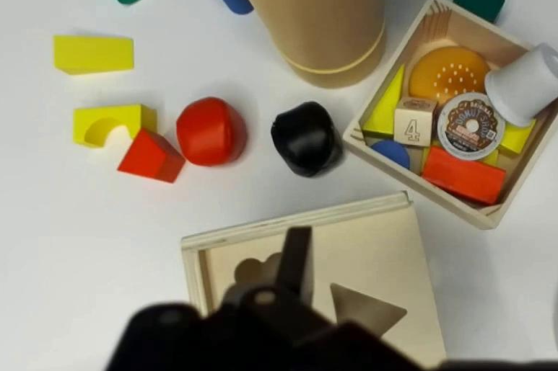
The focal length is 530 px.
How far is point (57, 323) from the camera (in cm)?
47.3
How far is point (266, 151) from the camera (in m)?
0.470
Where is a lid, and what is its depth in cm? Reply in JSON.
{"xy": [470, 124], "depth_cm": 39.6}
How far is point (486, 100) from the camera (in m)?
0.393
